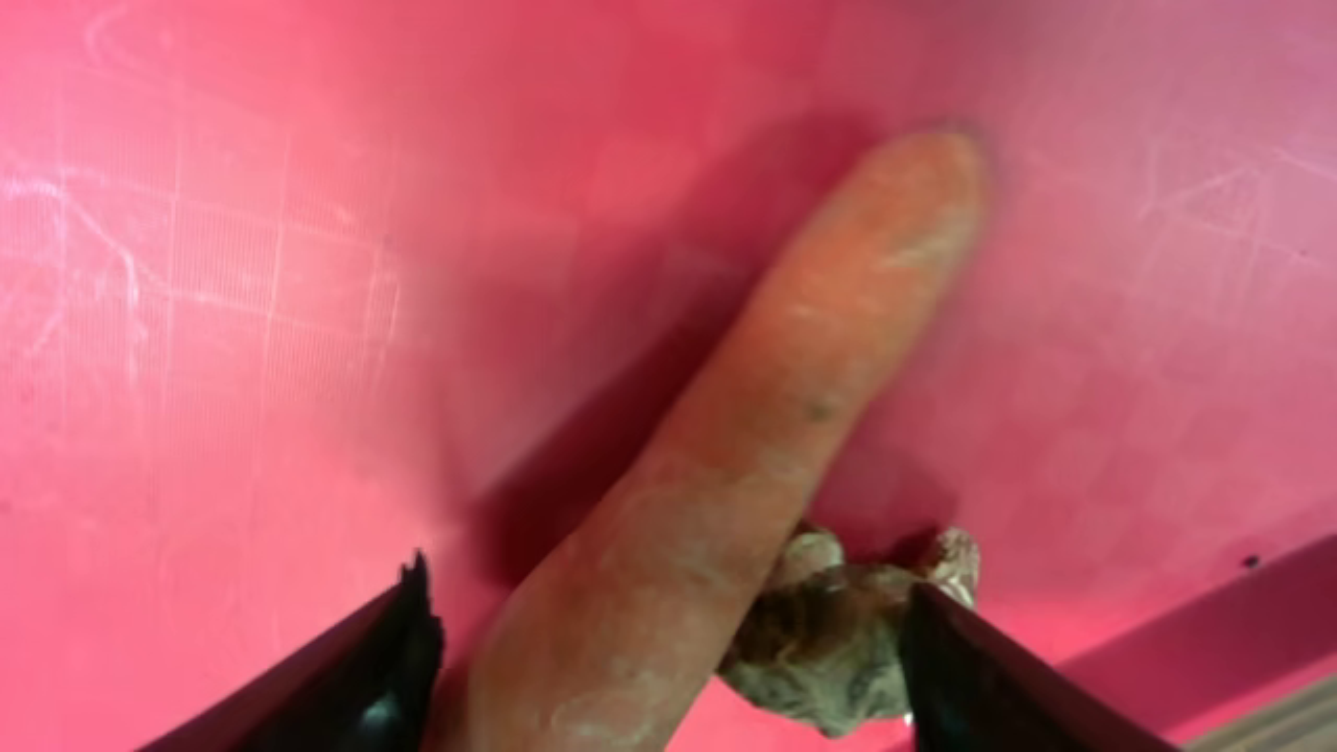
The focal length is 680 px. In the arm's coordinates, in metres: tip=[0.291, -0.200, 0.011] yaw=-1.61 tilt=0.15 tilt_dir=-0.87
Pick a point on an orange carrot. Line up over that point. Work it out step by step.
Orange carrot: at (619, 619)
Going straight down, the gripper lands at: (663, 617)
Offset right in the image ≈ -0.006 m
Offset up in the image ≈ 0.008 m
Image right, in the arm's axes = (cos(yaw), sin(yaw)) = (cos(-1.61), sin(-1.61)) = (-0.039, -0.999)
Image up, in the arm's axes = (-sin(yaw), cos(yaw)) = (0.999, -0.039)
Move = offset right * image right + offset up * image up = -0.006 * (-0.039, -0.999) + 0.008 * (0.999, -0.039) = (0.008, 0.006) m
Goal = tip + move = (0.291, -0.200) + (0.008, 0.006) = (0.299, -0.194) m
Distance to move = sqrt(0.008^2 + 0.006^2) = 0.010 m
Lined up before moving (within 0.02 m)? 0.010 < 0.02, so yes
